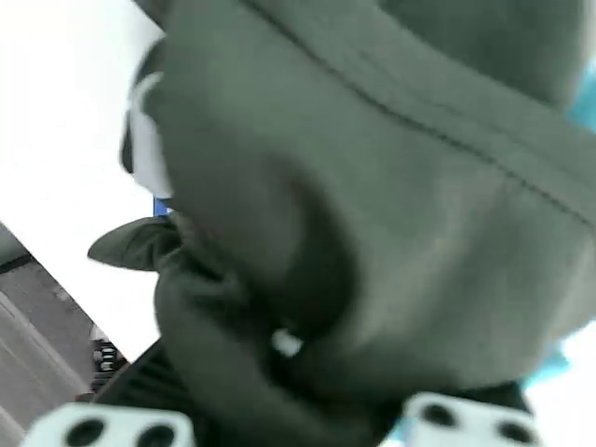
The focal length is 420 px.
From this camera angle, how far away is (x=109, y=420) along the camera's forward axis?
8.0 centimetres

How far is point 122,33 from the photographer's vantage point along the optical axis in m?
0.210

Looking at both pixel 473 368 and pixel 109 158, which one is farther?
pixel 109 158

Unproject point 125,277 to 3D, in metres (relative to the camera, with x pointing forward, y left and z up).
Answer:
(0.241, 0.098, -0.030)

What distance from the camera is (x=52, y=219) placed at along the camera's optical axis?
0.769ft

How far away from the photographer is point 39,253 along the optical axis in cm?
24.0

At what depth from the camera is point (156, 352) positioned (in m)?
0.103

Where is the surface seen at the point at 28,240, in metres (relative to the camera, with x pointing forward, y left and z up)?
(0.239, 0.152, -0.009)

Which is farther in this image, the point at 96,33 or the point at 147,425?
the point at 96,33

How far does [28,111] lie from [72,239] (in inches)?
2.81

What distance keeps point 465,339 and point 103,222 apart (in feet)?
0.667

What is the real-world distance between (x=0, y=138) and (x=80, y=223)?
6.1 cm

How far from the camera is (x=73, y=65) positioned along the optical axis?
0.215m

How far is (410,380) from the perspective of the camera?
9.2 cm

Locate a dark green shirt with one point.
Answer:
[373, 186]

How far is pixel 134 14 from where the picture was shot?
0.208m

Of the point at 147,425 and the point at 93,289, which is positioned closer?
the point at 147,425

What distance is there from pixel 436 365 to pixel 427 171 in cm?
4.1
